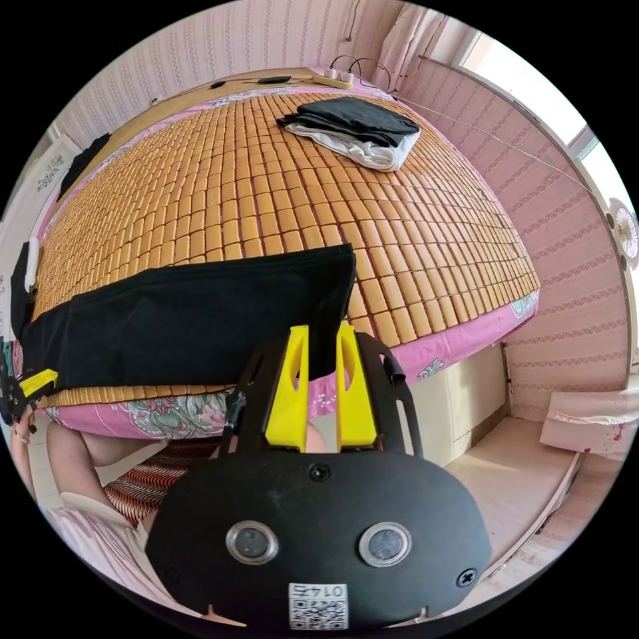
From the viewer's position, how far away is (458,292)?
20.9cm

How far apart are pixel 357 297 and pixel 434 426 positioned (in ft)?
2.848

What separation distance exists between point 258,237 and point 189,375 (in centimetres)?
16.7

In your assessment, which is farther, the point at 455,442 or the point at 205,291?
the point at 455,442

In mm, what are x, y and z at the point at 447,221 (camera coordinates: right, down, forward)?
(203, -167, 232)

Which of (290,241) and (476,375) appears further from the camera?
(476,375)

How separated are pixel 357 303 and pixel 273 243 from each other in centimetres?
11.5

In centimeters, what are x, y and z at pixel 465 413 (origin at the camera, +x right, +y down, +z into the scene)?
(74.5, 45.2, 73.3)

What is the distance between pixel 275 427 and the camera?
2.43 inches

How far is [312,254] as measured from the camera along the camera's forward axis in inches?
6.95

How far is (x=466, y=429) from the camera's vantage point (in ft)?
2.362

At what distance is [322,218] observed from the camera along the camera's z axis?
20.3 cm

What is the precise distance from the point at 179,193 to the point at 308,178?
0.205 meters

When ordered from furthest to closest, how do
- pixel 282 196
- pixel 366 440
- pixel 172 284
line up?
1. pixel 282 196
2. pixel 172 284
3. pixel 366 440

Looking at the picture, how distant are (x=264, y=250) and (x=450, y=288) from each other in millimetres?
234

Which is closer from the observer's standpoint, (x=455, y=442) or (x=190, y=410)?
(x=190, y=410)

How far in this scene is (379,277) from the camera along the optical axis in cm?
19.8

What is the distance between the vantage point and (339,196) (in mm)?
213

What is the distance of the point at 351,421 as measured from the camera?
6.4 centimetres

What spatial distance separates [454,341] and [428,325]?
51mm

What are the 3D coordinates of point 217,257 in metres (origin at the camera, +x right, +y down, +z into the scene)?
(-0.119, -0.078, 0.185)

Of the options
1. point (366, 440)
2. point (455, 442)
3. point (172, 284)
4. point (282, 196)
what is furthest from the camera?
point (455, 442)

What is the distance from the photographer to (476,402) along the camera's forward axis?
751mm
